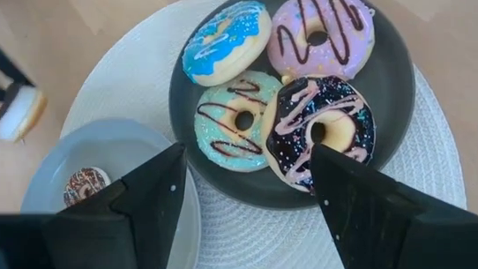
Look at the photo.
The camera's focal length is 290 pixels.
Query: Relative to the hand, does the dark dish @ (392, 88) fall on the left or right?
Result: Right, as far as I can tell.
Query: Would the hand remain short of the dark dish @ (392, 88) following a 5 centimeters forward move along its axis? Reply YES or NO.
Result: YES
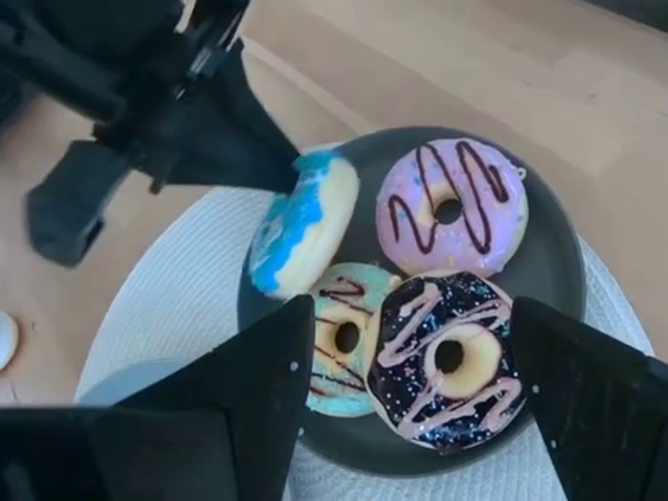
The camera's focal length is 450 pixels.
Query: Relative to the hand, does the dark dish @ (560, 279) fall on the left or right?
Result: Right, as far as I can tell.
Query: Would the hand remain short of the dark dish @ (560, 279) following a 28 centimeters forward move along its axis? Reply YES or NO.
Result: NO
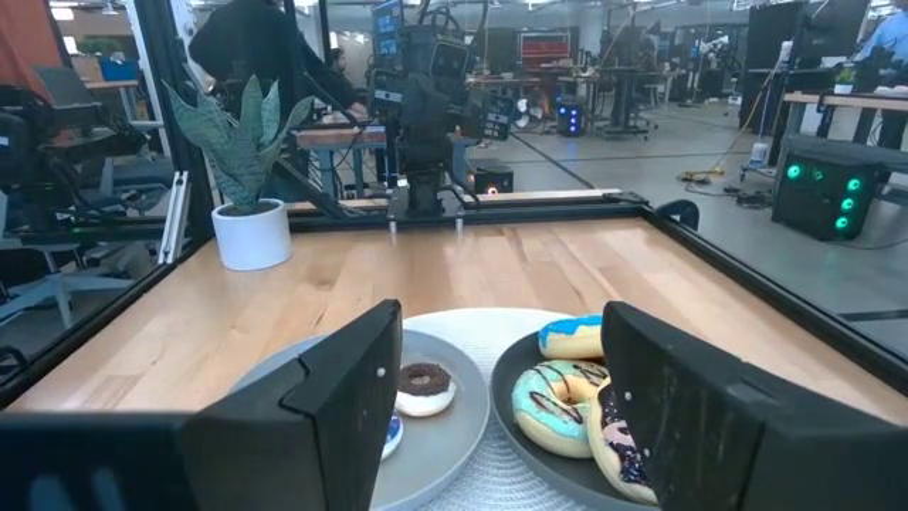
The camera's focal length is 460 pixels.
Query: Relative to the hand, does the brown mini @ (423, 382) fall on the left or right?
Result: Left, as far as I can tell.
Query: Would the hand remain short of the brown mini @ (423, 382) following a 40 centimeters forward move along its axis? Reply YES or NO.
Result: NO
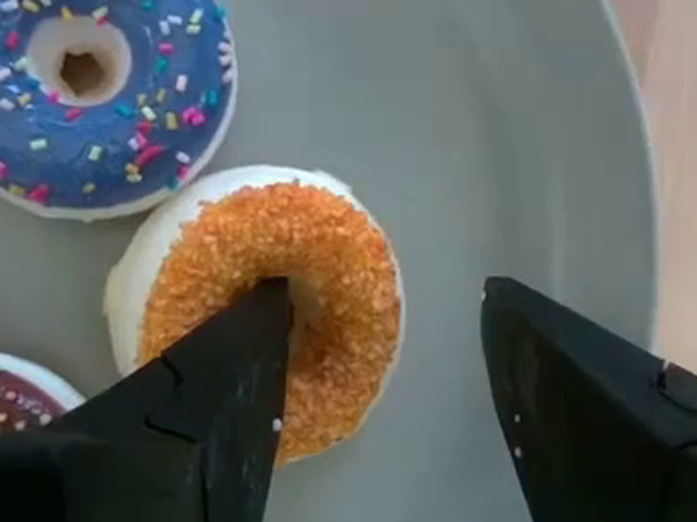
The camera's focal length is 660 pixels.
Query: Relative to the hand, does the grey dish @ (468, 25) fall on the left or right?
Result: Right, as far as I can tell.
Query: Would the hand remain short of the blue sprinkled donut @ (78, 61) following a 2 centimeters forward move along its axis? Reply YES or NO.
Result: NO
